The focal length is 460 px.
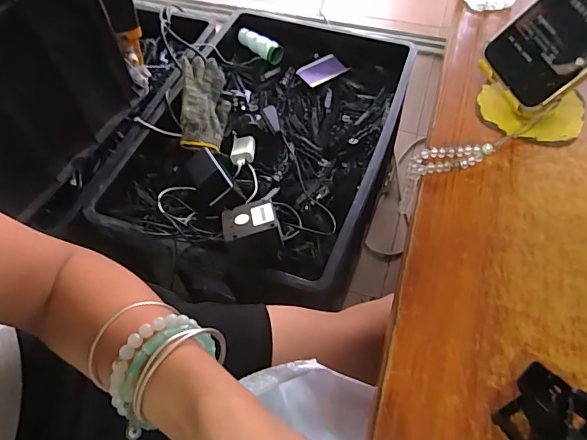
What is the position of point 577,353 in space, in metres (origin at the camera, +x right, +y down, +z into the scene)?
(0.184, 0.086, 0.287)

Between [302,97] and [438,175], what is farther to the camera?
[302,97]

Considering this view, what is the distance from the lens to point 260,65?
99.3 centimetres

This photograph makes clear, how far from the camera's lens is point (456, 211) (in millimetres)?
351

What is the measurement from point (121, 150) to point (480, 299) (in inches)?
26.33

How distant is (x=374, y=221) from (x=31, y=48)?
732mm

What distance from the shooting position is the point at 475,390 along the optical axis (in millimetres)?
278

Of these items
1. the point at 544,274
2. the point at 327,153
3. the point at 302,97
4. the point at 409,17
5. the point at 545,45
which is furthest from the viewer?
the point at 409,17

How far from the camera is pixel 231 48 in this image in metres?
1.014

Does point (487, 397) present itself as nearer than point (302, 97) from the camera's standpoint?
Yes

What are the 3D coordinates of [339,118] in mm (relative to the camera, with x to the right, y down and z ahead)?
(91, -198, 891)

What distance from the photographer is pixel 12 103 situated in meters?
0.637

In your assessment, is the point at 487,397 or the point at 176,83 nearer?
the point at 487,397

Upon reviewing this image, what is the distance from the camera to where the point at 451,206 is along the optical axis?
354 mm

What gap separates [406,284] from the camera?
0.321 m

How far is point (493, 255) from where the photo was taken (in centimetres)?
32.9

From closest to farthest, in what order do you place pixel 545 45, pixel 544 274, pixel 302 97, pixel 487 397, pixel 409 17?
pixel 487 397 → pixel 544 274 → pixel 545 45 → pixel 302 97 → pixel 409 17

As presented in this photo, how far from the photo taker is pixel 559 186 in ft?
1.200

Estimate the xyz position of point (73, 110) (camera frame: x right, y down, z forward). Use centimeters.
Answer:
(-34.8, -17.3, 73.7)

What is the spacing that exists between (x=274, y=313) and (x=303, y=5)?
4.340 ft

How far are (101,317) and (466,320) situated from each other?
231 millimetres

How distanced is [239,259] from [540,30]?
0.456 m

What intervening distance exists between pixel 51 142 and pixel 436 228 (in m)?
0.614
